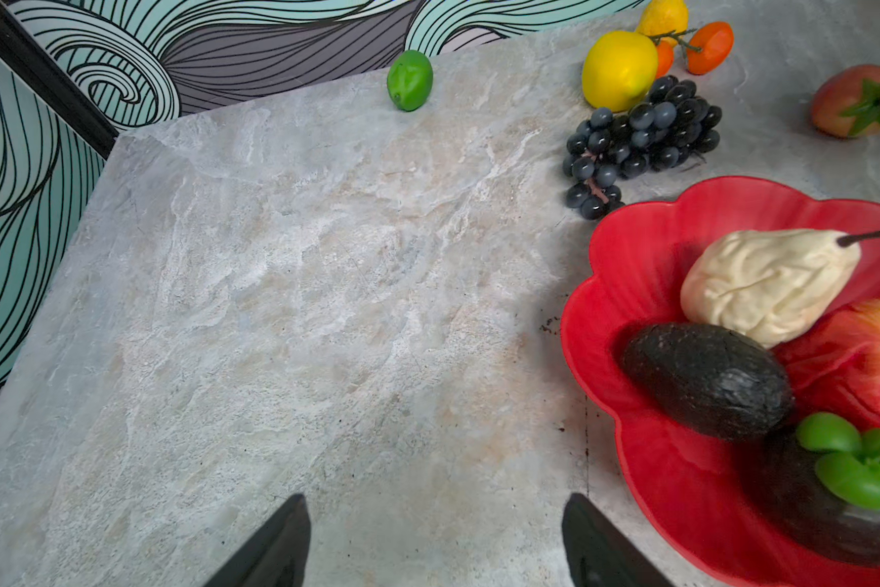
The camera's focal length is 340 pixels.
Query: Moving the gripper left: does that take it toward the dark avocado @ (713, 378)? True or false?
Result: False
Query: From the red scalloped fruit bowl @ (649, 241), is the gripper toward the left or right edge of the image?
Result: Left
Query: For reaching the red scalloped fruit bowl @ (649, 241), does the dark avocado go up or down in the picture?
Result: Up
